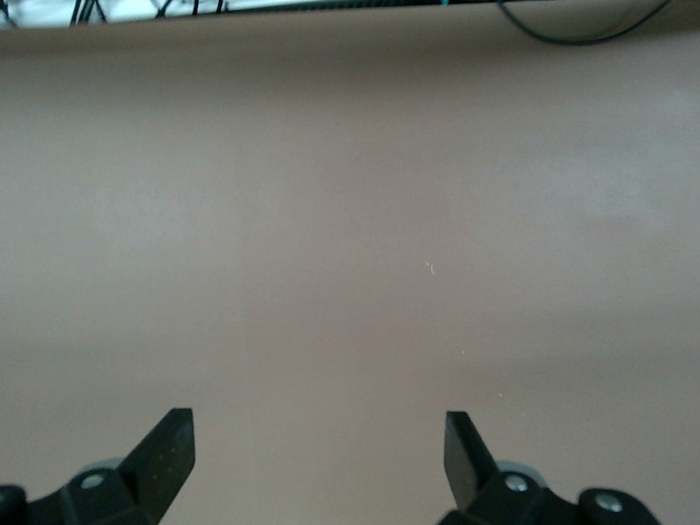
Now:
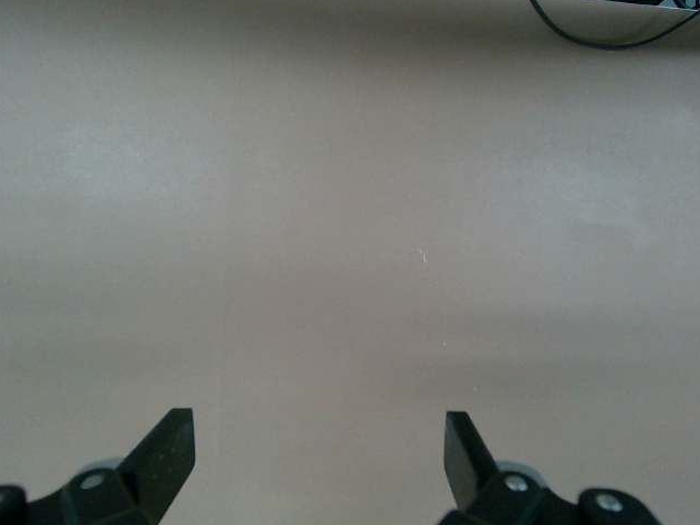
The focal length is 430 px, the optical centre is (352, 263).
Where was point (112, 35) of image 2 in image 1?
[121, 101]
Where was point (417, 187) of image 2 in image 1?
[416, 202]
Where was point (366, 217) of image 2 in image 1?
[370, 237]
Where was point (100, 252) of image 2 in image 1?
[128, 298]
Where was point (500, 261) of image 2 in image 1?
[508, 264]
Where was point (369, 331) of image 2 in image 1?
[386, 346]
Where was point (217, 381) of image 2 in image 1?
[246, 410]
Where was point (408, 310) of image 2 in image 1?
[422, 322]
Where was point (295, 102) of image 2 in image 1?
[291, 137]
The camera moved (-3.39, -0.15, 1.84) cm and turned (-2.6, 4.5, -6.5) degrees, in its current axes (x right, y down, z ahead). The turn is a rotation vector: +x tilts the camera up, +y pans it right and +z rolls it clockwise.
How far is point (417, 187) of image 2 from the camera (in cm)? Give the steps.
Same point in image 1: (416, 202)
Lens distortion: small
Corrected for the turn = (416, 202) rotated by (2.6, -4.5, 6.5) degrees = (390, 188)
Disparity in x = 390 - 417 = -27 px
Pixels from centre = 390 - 352 = 38 px
Depth = (focal length * move right - pixels from centre * move ahead) / disparity = (430 * (-3.39) - 38 * 1.84) / (-27) = (-1457.7 - 69.92) / (-27) = -1527.62 / (-27) = 56.6 cm
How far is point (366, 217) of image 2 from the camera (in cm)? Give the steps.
Same point in image 1: (370, 237)
Lens distortion: small
Corrected for the turn = (370, 237) rotated by (2.6, -4.5, 6.5) degrees = (340, 218)
Disparity in x = 340 - 366 = -26 px
Pixels from centre = 340 - 352 = -12 px
Depth = (focal length * move right - pixels from centre * move ahead) / disparity = (430 * (-3.39) - (-12) * 1.84) / (-26) = (-1457.7 - (-22.08)) / (-26) = -1435.62 / (-26) = 55.2 cm
